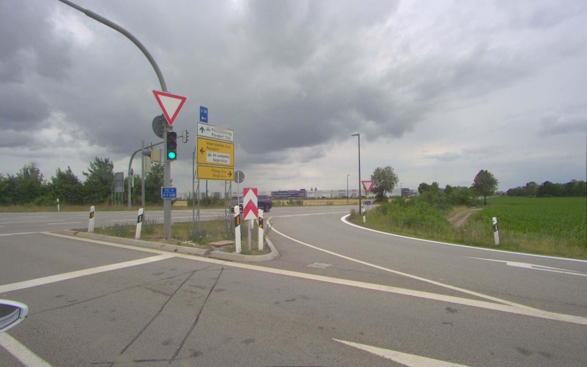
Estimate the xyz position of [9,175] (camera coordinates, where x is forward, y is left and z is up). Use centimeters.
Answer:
(3750, 3546, 162)

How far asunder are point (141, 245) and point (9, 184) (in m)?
40.2

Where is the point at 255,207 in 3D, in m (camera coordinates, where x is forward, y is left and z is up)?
(7.67, 0.99, -0.46)

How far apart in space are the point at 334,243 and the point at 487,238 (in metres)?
7.63

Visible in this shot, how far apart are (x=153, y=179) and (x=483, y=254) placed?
39721mm

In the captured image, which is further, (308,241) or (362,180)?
(362,180)

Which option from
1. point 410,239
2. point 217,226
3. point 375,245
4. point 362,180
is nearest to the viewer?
point 375,245

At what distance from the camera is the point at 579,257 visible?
833cm

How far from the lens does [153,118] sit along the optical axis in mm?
9673

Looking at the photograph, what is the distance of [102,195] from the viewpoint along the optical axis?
128ft

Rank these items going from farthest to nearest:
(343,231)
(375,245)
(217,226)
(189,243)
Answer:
(217,226) → (343,231) → (375,245) → (189,243)

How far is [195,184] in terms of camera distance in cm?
1027

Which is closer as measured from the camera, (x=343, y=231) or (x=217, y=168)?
(x=217, y=168)

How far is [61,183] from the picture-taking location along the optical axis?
38108mm

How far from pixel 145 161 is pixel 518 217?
38124mm

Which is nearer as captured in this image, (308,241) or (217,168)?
(308,241)

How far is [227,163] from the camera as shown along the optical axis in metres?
13.6

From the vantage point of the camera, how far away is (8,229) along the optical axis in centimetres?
1224

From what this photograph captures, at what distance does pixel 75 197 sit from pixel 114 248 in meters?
38.1

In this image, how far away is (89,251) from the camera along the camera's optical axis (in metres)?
7.76

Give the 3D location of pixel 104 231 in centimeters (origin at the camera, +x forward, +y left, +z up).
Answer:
(1220, 770, -167)

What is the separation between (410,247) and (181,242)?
22.9 feet

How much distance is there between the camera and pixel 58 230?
12190 millimetres
